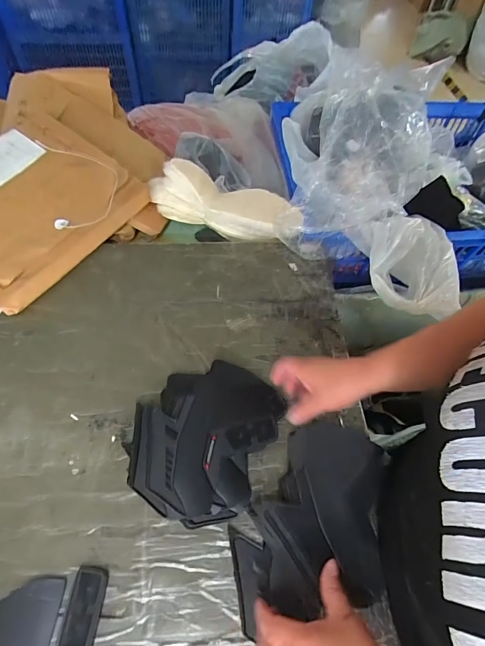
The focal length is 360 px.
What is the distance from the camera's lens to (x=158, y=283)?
621 millimetres

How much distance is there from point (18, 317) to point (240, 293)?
36.0 cm

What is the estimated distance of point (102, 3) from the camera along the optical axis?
163.8cm

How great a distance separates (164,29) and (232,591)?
2277mm

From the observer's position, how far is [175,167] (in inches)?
26.79

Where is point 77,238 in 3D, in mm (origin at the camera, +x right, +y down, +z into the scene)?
(-284, -146, 621)

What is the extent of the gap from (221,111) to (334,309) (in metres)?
0.632

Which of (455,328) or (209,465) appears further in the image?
(209,465)

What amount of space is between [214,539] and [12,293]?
46.7 cm

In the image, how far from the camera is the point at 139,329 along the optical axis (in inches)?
22.74

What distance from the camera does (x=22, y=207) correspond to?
0.641m

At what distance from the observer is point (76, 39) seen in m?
1.840

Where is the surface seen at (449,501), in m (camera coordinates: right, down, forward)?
(0.138, 0.119, 0.241)

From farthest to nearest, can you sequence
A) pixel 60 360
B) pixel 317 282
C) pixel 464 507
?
pixel 317 282
pixel 60 360
pixel 464 507

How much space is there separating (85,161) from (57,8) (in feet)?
5.320

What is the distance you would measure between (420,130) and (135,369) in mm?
618

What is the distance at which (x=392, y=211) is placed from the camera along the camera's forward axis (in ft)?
2.105

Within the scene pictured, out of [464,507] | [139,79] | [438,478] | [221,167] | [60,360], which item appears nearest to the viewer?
[464,507]

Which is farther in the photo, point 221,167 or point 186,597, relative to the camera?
point 221,167

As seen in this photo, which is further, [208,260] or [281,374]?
[208,260]

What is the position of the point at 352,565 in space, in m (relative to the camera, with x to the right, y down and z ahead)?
(0.125, 0.277, 0.412)

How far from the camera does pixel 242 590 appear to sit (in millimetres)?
411

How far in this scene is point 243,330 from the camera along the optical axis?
0.586 metres
